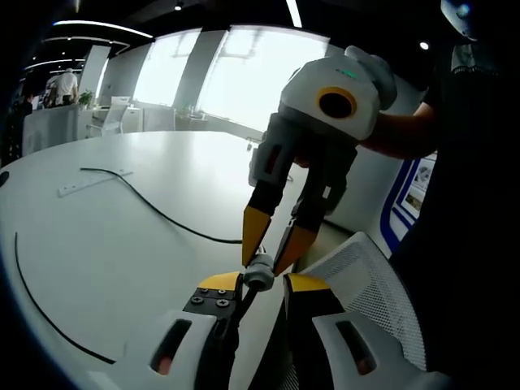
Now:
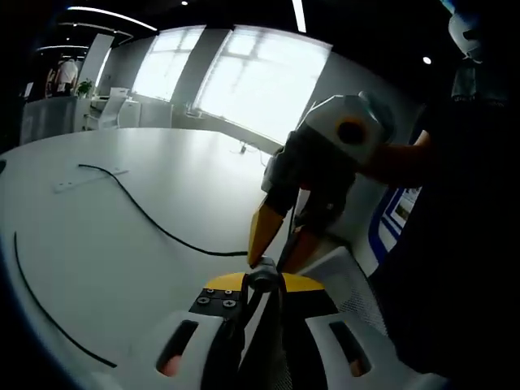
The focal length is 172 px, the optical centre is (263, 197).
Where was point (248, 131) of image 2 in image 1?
[253, 129]
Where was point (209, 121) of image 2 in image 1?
[213, 122]
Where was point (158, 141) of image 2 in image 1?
[162, 143]
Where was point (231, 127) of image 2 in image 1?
[236, 127]
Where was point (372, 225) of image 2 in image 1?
[383, 215]
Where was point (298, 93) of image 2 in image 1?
hidden
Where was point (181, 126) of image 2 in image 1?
[185, 128]
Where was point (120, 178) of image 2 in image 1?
[127, 178]
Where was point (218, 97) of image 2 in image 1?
[220, 97]
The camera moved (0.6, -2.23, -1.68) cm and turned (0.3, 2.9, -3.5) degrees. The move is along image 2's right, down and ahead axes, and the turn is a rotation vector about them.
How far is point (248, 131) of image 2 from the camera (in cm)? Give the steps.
Same point in image 1: (253, 129)
Lens distortion: small
Corrected for the turn = (253, 129) rotated by (-0.3, -2.9, 3.5) degrees = (248, 129)
Disparity in y = 129 - 131 = -2 px, too small to triangulate
Depth by eye ≈ 244.0 cm
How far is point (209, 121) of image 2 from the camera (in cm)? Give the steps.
Same point in image 1: (213, 122)
Lens distortion: too large to triangulate
Depth by eye ≈ 256.1 cm
